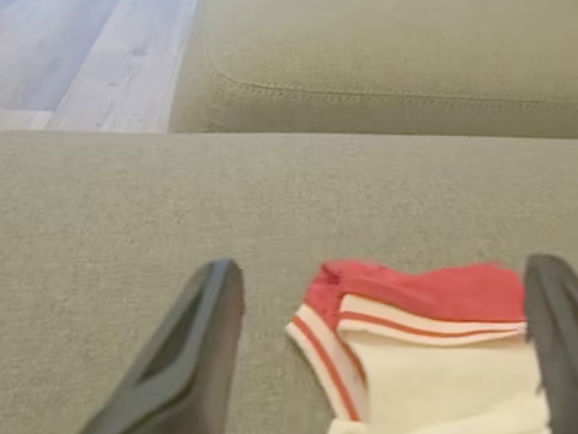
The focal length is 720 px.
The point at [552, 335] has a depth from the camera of nine centimetres.
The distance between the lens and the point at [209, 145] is forty-five centimetres.
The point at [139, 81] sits one hundred forty-nine centimetres from the camera.
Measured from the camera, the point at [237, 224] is thirty-five centimetres away.
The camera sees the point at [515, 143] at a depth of forty-seven centimetres.
